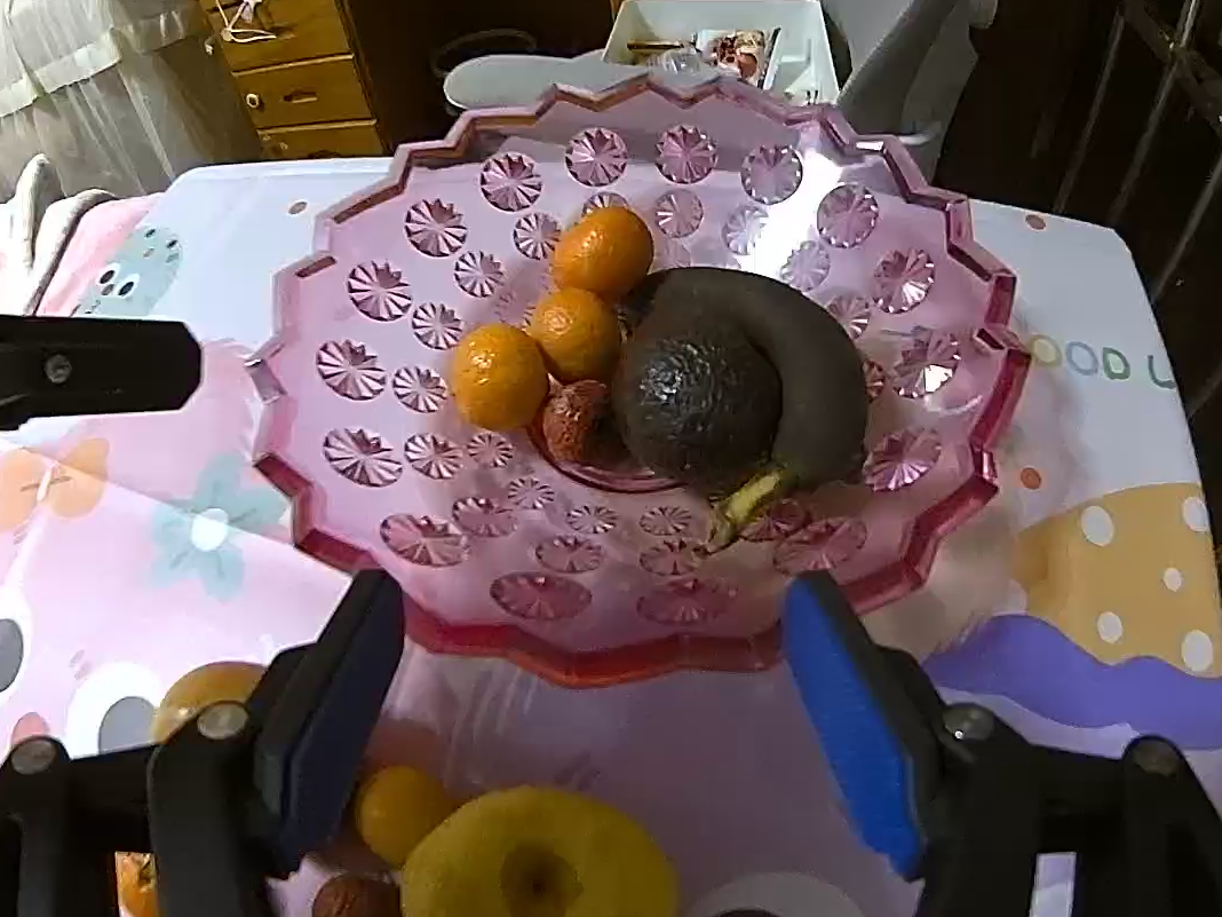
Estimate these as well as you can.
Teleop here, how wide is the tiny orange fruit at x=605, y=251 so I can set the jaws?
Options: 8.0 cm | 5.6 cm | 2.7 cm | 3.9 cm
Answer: 3.9 cm
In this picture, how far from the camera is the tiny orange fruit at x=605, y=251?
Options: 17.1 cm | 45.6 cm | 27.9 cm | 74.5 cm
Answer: 27.9 cm
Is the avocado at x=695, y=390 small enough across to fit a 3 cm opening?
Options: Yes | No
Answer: No
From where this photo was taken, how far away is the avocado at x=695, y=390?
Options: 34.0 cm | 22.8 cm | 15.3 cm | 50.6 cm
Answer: 22.8 cm
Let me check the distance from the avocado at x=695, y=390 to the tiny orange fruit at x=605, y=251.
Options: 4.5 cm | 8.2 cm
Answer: 8.2 cm
